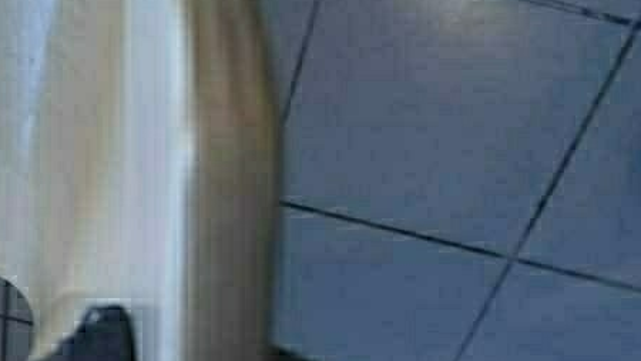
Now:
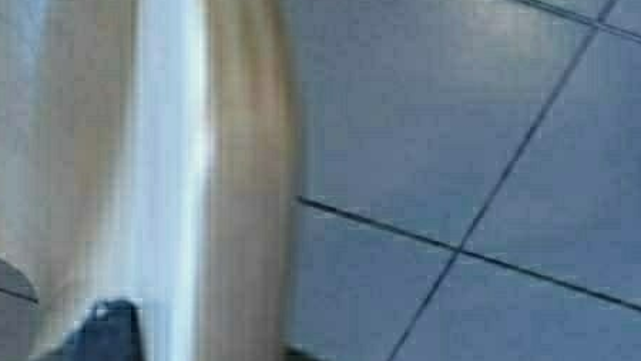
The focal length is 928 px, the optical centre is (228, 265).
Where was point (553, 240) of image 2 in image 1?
[393, 177]
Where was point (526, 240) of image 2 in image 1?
[366, 180]
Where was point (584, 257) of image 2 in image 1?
[430, 193]
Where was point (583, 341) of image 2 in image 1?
[451, 284]
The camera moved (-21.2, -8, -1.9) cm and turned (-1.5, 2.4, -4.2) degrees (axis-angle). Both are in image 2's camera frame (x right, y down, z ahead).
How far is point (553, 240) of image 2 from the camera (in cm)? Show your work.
Match in image 1: (393, 177)
Lens distortion: small
Corrected for the turn = (393, 177) rotated by (1.5, -2.4, 4.2) degrees = (360, 164)
Disparity in x = 360 - 553 = -193 px
Pixels from centre = 360 - 228 = 132 px
Depth = (focal length * move right - pixels from centre * move ahead) / disparity = (928 * (-21.2) - 132 * (-1.9)) / (-193) = (-19673.6 - (-250.8)) / (-193) = -19422.8 / (-193) = 100.6 cm
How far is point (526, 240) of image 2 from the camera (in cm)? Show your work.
Match in image 1: (366, 180)
Lens distortion: small
Corrected for the turn = (366, 180) rotated by (1.5, -2.4, 4.2) degrees = (334, 165)
Disparity in x = 334 - 526 = -192 px
Pixels from centre = 334 - 228 = 106 px
Depth = (focal length * move right - pixels from centre * move ahead) / disparity = (928 * (-21.2) - 106 * (-1.9)) / (-192) = (-19673.6 - (-201.4)) / (-192) = -19472.2 / (-192) = 101.4 cm
